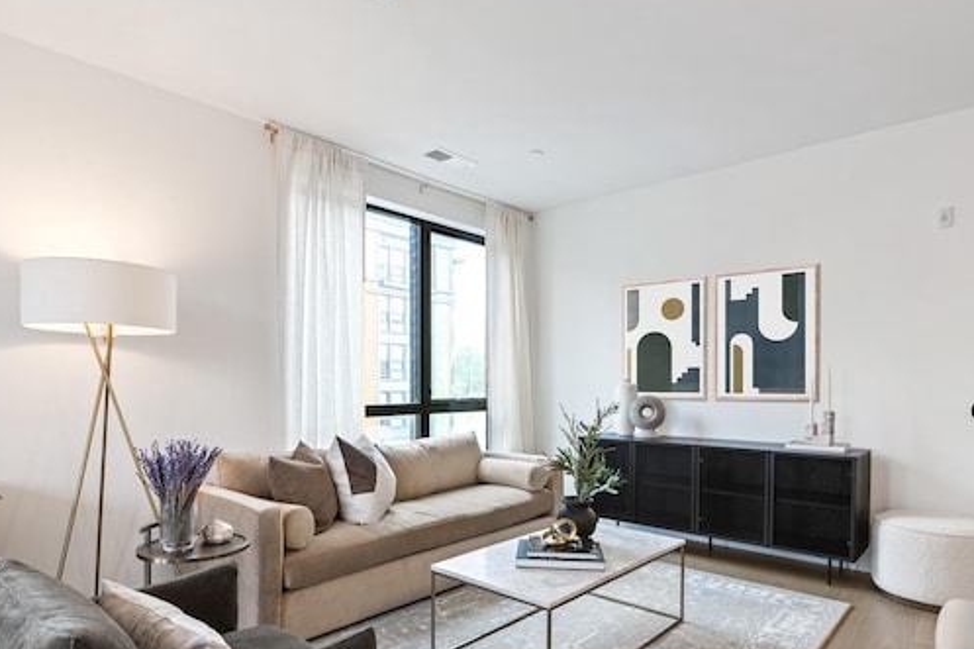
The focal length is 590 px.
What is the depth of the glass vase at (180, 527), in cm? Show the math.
Endpoints: (181, 506), (181, 553)
True size ≈ 18.9 cm
Size in pixels = 553 − 506 = 47 px
Distance = focal length × true size ÷ size in pixels = 590 × 18.9 ÷ 47 = 237.3 cm
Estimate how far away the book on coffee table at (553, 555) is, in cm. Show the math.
Endpoints: (514, 552), (603, 555)
True size ≈ 38.3 cm
Size in pixels = √((603 − 514)² + (555 − 552)²) = 89 px
Distance = focal length × true size ÷ size in pixels = 590 × 38.3 ÷ 89 = 253.9 cm
